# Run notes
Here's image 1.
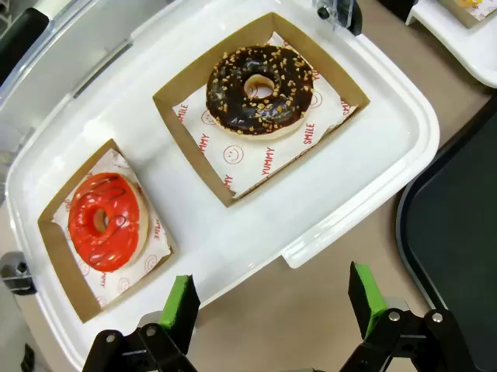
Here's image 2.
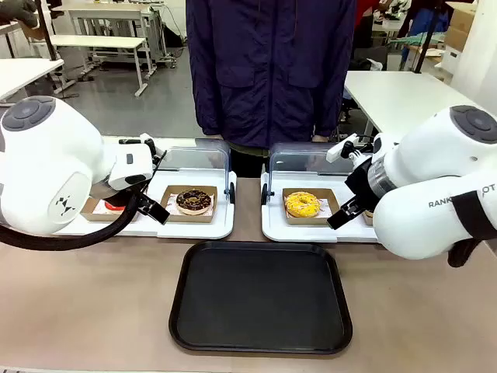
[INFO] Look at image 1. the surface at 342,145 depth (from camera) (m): 0.232
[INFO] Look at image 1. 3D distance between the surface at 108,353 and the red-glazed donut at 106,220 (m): 0.193
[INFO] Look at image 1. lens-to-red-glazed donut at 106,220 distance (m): 0.247
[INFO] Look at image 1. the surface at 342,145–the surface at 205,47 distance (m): 0.178
